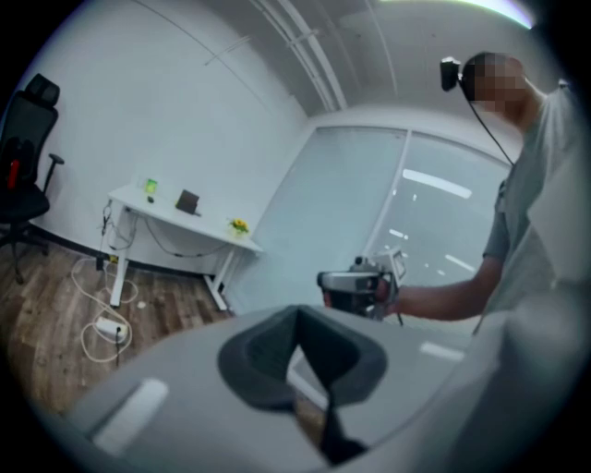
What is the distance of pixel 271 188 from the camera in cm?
155.4

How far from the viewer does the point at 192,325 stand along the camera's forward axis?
867 mm

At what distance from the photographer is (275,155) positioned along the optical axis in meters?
1.583

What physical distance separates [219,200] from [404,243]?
166.4cm

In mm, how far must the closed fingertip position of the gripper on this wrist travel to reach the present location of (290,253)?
1073

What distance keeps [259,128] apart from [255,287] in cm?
170.5

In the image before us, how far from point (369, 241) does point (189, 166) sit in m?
1.610

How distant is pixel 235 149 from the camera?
1.233 meters

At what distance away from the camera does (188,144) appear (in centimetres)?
91.4

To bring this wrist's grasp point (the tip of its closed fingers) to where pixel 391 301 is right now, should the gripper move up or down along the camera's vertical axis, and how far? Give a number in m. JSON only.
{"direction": "down", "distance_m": 0.063}

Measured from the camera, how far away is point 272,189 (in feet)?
5.034

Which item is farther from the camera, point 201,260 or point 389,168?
point 201,260

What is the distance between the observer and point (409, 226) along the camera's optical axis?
770 mm

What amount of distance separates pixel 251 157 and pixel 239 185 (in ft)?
1.119

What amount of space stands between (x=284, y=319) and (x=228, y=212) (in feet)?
5.265

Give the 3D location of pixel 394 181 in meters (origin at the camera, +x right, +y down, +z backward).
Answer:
(0.727, -0.412, -0.872)

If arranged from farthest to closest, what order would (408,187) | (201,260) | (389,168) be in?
(201,260) → (389,168) → (408,187)

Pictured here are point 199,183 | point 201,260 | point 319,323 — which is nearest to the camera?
point 319,323

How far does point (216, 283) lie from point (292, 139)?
79.07 inches

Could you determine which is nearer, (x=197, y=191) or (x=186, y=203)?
(x=186, y=203)

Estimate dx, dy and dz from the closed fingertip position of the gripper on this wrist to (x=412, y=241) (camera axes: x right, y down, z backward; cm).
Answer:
(72.8, -2.3, -63.0)

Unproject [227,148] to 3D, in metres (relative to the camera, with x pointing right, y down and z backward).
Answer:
(-0.694, -0.888, -1.172)

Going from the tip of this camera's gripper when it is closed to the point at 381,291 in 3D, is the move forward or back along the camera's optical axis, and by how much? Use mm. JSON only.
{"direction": "forward", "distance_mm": 105}

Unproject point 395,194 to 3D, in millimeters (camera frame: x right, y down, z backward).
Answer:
(715, -307, -863)

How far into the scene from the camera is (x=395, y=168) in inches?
35.32

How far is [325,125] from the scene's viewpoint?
54.86 inches

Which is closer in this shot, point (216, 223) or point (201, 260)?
point (216, 223)
